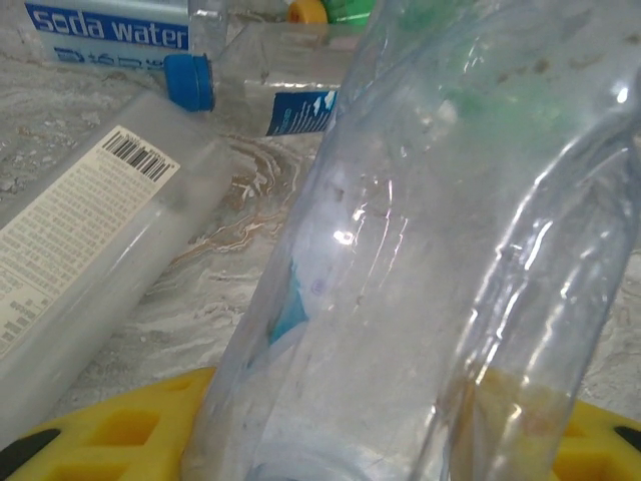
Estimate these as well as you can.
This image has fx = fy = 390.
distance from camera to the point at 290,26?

Roughly 23.0 centimeters.

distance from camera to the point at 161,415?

Roughly 6.8 centimeters.

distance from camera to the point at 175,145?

Roughly 17.5 centimeters.

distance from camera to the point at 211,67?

Roughly 21.7 centimeters.

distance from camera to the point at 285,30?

Roughly 22.7 centimeters.

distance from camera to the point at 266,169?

Roughly 25.0 centimeters.

